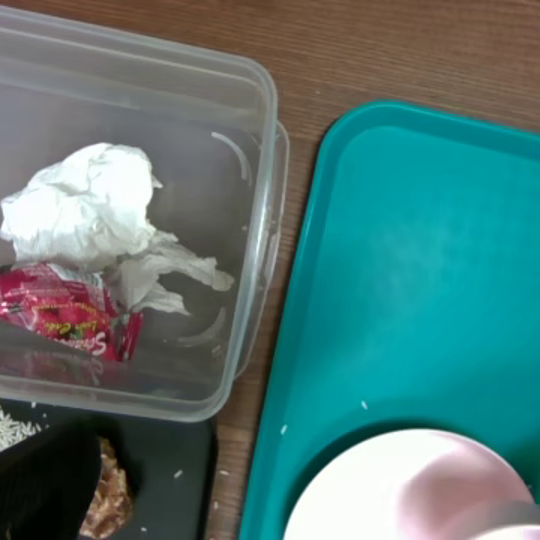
Moving forward 500 millimetres along where it's aimed, does the hand stay short of the teal tray @ [509, 255]?
a. Yes b. No
Answer: b
Hey, is the red wrapper @ [50, 299] within 400 millimetres of your fingertips right now?
a. No b. Yes
Answer: b
Can you see if the teal tray @ [509, 255] is left of the fingertips?
a. Yes b. No
Answer: b
